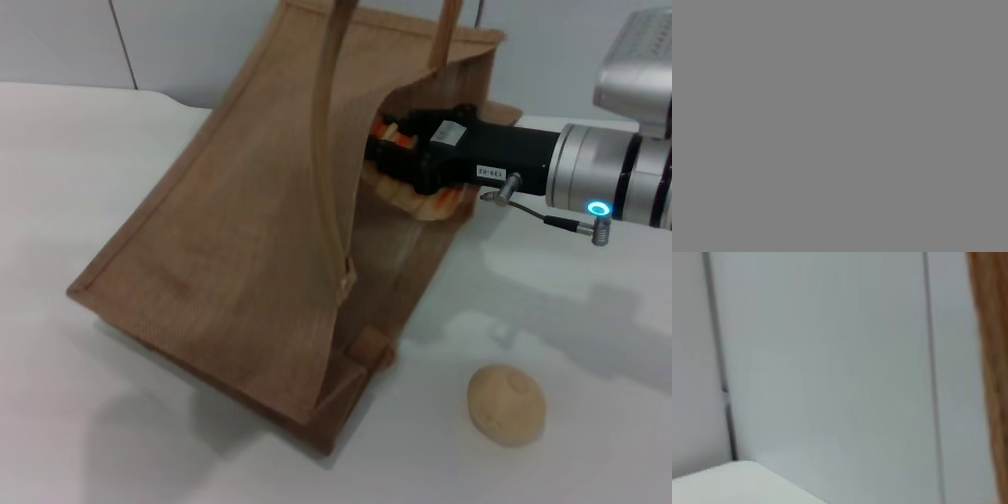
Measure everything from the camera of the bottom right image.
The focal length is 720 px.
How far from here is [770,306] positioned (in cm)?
73.1

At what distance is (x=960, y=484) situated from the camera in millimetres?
535

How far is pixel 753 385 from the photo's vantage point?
80.8 centimetres

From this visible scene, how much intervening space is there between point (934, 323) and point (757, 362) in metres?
0.303

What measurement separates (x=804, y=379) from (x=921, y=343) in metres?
0.189

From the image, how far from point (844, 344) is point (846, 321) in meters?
0.022

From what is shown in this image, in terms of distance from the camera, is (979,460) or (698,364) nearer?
(979,460)

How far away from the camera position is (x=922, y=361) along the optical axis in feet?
1.785

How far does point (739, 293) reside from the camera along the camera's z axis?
789 millimetres

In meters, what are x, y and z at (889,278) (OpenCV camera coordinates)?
(0.038, -0.075, 0.558)

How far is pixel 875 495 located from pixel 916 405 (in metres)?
0.114

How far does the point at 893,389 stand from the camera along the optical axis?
0.582 m

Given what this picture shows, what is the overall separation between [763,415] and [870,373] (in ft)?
0.751

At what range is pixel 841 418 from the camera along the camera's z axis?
658 millimetres

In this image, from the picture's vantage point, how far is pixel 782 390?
749 mm

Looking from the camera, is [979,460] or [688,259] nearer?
[979,460]

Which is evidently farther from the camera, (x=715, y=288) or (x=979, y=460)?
(x=715, y=288)

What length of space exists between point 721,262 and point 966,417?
1.324ft

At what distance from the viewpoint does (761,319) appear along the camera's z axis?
0.757 metres

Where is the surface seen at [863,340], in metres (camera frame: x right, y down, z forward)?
(0.019, -0.031, 0.602)

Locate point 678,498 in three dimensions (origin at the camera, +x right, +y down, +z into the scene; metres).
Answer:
(-0.173, 0.130, 0.769)
